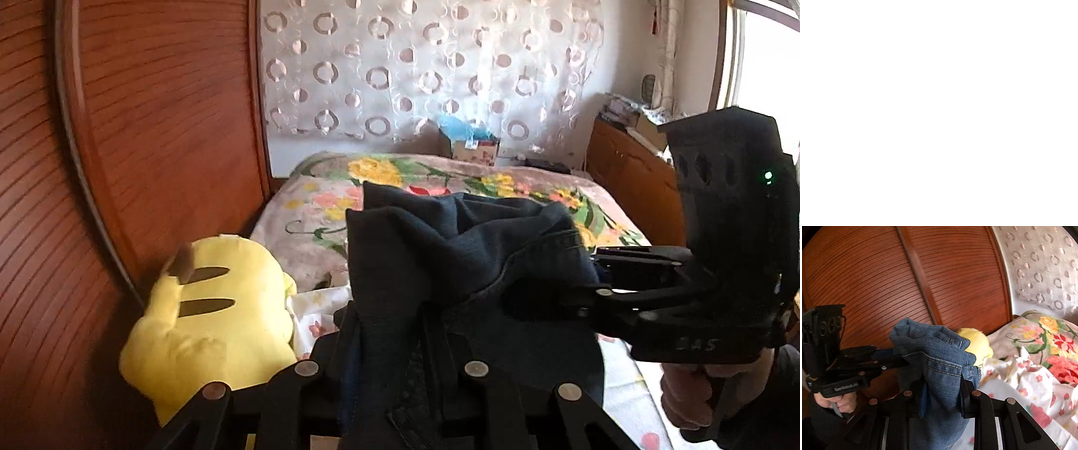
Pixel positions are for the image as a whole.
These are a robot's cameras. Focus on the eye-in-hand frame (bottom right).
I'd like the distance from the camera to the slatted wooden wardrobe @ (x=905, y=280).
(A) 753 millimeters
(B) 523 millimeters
B
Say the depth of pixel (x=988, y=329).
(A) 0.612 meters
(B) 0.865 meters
B
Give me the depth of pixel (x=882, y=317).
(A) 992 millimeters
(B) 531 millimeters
B
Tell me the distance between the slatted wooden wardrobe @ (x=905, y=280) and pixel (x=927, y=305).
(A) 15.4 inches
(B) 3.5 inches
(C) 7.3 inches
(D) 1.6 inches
C
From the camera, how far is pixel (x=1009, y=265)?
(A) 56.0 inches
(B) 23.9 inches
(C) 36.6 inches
A
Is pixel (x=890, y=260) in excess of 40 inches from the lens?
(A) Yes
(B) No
B
